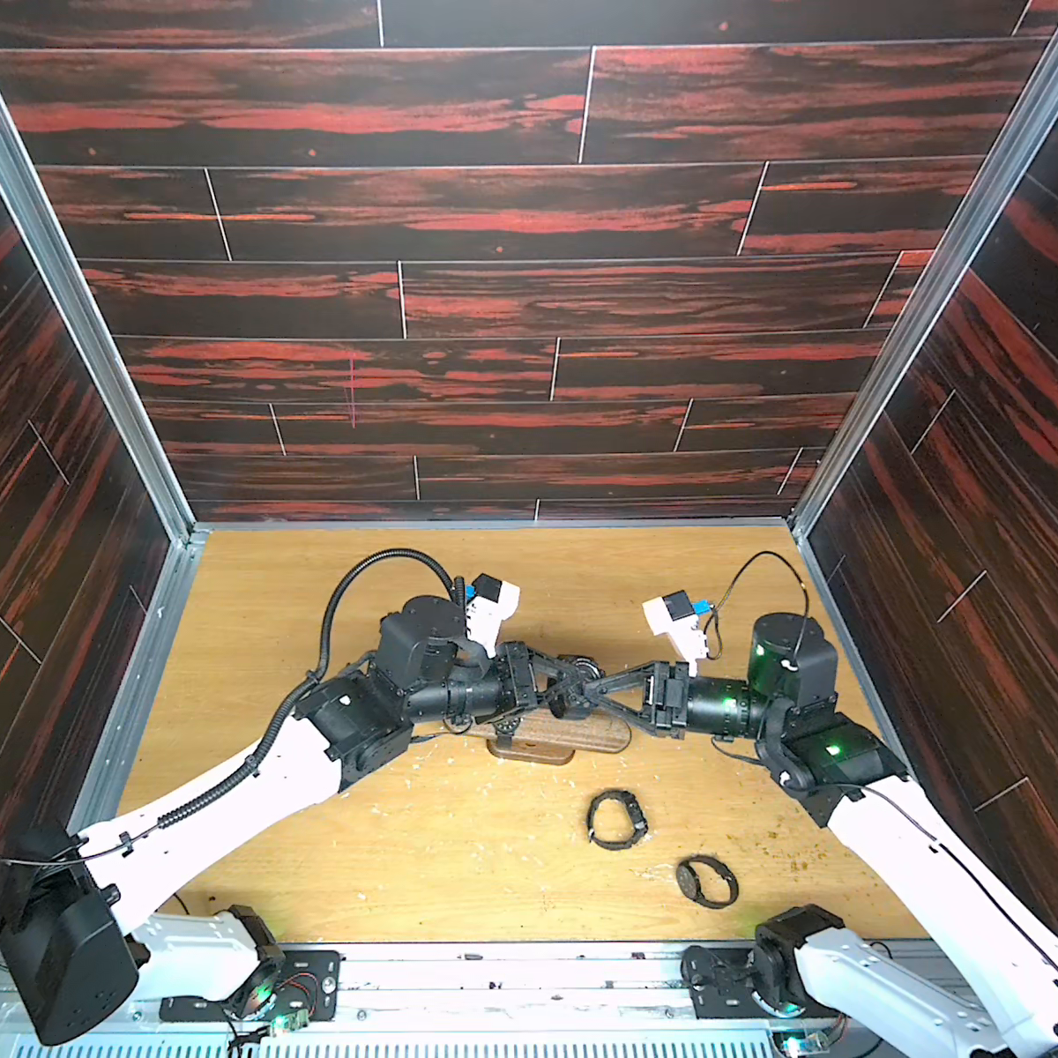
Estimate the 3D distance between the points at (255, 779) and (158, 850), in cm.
7.7
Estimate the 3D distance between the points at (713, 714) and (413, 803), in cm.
44.9
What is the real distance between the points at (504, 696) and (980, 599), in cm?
66.6
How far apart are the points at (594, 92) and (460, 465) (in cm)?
55.5
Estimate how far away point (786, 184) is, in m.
0.794
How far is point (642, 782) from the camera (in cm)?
91.6
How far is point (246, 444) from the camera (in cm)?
110.0
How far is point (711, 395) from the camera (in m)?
1.027
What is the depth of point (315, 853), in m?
0.854
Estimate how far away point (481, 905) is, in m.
0.818
